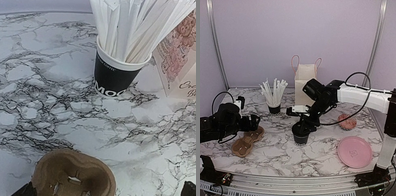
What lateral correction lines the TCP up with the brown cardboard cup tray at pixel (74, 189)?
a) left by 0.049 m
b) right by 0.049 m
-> a
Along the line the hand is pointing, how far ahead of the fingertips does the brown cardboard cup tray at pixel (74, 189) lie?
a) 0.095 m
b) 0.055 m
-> a
